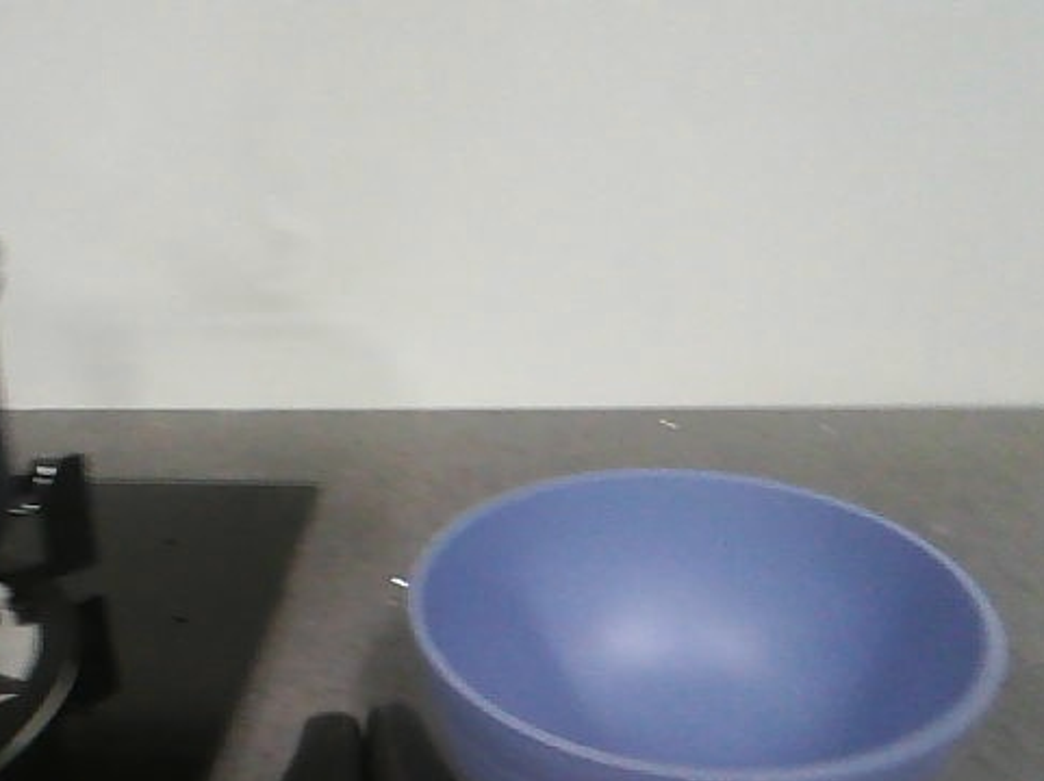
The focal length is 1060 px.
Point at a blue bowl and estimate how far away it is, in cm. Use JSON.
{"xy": [702, 677], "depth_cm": 34.6}
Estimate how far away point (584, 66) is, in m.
0.527
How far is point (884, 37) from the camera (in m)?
0.517
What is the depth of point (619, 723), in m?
0.342
